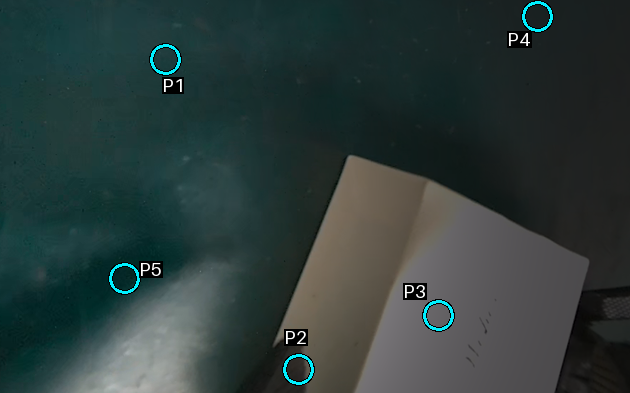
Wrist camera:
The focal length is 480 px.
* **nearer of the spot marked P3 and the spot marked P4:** spot marked P3
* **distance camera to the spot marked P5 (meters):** 0.12
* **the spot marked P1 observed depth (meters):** 0.11
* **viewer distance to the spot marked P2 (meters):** 0.11
